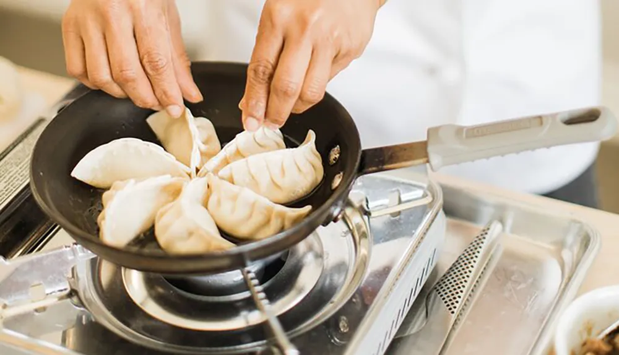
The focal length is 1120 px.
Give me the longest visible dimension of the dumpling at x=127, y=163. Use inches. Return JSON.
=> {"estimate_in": 3.4}
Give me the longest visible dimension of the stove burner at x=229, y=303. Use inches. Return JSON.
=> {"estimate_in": 5.3}
